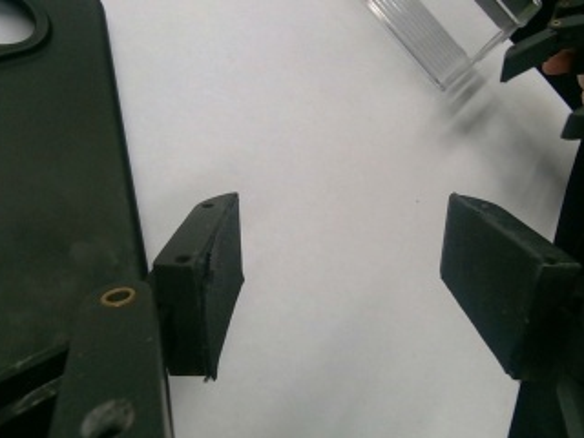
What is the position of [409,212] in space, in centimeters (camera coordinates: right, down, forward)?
(7.2, -0.4, 24.1)

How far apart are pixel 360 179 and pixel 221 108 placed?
0.288 ft

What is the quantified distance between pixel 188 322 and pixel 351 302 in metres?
0.126

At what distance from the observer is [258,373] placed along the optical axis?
0.154m

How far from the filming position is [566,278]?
0.069 metres

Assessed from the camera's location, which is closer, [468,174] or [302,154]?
[302,154]

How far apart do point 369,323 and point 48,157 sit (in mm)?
151

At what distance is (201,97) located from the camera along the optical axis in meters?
0.199

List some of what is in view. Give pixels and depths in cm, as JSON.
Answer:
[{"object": "case", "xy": [17, 165], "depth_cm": 13.4}]

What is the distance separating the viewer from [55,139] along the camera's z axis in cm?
14.3

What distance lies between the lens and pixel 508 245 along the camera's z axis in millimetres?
79

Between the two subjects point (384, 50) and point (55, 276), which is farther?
point (384, 50)

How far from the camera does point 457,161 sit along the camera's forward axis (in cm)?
29.5

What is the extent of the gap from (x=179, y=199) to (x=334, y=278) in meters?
0.081

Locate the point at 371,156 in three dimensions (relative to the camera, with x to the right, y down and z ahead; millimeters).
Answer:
(50, -39, 246)

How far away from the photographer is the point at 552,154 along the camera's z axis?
391 mm

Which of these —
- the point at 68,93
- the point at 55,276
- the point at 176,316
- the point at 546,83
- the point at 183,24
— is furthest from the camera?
the point at 546,83

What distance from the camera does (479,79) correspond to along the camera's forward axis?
0.379 meters
